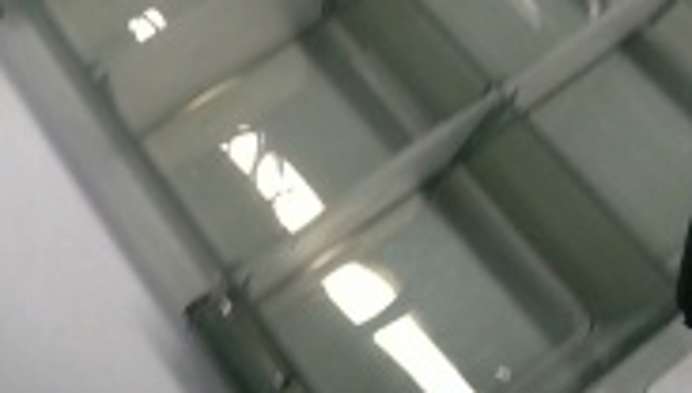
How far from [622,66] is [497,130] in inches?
2.36

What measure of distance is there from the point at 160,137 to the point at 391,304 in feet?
0.215

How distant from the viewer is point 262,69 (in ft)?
0.664

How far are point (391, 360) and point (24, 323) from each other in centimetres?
8.2

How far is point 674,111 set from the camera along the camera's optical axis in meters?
0.214

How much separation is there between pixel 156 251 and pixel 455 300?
2.68 inches

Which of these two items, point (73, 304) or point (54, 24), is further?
point (73, 304)

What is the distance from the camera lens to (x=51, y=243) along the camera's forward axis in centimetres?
18.6

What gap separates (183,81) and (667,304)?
0.344 feet

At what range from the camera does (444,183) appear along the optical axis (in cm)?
20.0

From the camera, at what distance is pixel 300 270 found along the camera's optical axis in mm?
188

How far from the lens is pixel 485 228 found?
0.652 feet

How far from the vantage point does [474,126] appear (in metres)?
0.172

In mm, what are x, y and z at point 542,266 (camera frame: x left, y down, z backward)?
(-42, 15, -196)

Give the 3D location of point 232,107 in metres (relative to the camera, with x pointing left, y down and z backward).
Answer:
(0.028, -0.022, -0.199)

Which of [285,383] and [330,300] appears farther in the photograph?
[330,300]

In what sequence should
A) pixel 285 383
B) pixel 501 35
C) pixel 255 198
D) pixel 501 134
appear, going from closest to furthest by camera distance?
pixel 285 383 < pixel 501 134 < pixel 255 198 < pixel 501 35

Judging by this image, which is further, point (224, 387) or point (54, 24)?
point (224, 387)

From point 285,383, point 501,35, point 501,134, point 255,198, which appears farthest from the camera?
point 501,35

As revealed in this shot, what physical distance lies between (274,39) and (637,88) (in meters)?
0.089

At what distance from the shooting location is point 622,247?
162 millimetres

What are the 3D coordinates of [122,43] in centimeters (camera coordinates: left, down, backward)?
(5.6, -3.9, -20.0)

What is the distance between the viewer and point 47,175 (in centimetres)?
19.0
